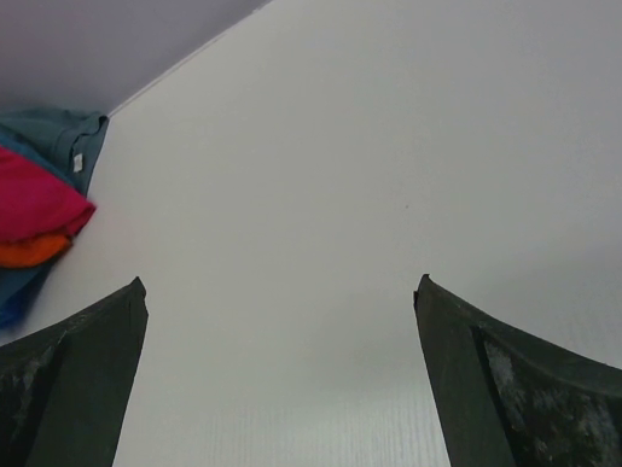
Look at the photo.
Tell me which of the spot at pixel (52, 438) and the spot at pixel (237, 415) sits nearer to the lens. The spot at pixel (52, 438)
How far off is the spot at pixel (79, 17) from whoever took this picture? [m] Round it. ~0.60 metres
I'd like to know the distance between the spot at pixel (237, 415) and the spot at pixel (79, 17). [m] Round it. ~0.54 metres
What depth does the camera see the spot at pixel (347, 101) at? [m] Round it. ~0.41 metres
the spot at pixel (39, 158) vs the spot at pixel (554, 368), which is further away The spot at pixel (39, 158)
